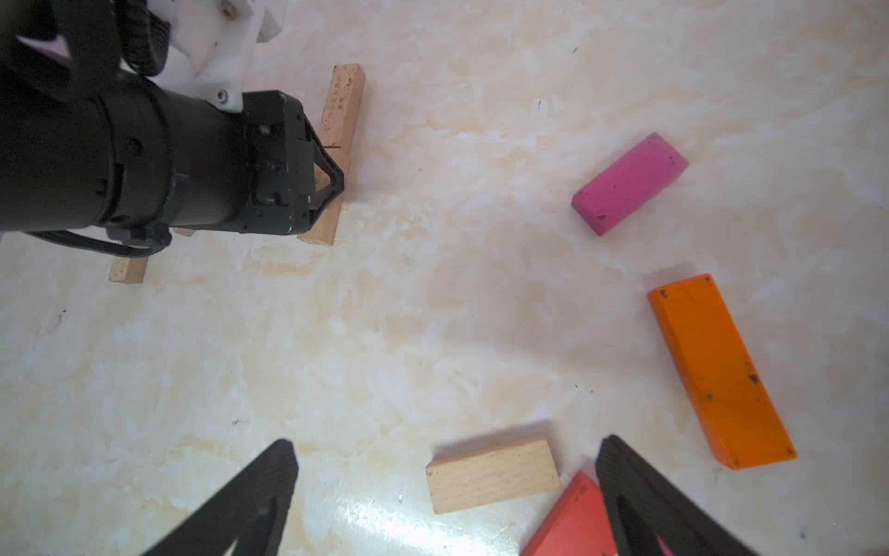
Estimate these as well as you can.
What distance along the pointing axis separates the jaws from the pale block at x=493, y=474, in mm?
roughly 52 mm
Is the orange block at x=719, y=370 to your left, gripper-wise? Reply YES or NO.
NO
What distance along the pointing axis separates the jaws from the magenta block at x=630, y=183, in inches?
roughly 5.3 in
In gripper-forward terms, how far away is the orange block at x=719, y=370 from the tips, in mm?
roughly 63 mm
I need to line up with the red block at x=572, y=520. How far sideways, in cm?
7.0 cm right
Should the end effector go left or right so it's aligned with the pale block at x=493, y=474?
right
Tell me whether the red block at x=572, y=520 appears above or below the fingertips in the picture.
below
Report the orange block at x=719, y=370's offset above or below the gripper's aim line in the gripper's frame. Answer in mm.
24 mm down
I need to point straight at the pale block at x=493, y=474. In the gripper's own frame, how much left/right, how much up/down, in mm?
30 mm right; 88 mm down
